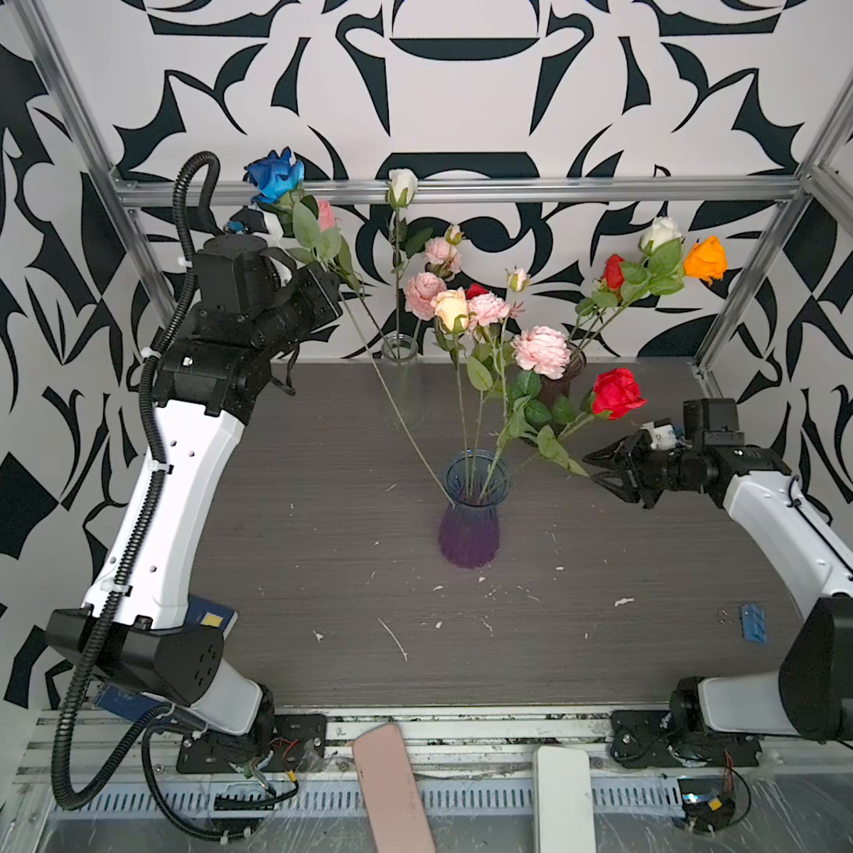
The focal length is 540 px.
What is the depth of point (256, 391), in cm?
50.2
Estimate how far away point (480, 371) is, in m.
0.768
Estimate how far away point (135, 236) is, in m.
1.015
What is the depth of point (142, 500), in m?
0.433
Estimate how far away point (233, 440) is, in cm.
47.6
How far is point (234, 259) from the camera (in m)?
0.468
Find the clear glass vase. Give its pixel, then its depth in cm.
(401, 377), 104.7 cm
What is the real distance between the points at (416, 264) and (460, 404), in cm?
32.5
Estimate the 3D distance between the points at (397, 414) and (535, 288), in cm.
56.8
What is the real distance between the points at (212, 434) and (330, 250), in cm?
32.3
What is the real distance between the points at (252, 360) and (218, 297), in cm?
6.5
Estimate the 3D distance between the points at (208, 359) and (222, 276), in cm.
7.4
